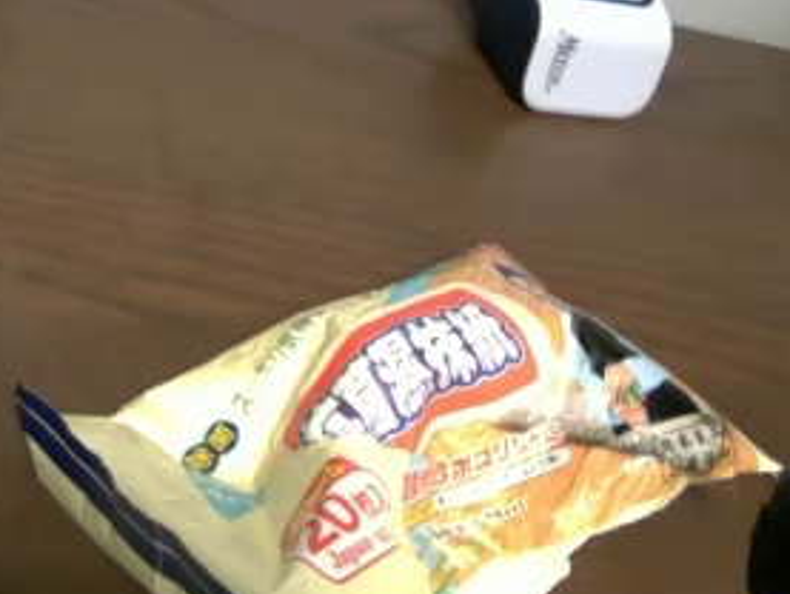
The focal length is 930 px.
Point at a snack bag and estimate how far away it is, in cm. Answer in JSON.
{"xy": [466, 446], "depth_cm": 25.6}
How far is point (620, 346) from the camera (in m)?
0.297
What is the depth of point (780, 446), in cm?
36.3
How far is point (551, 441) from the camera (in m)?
0.265
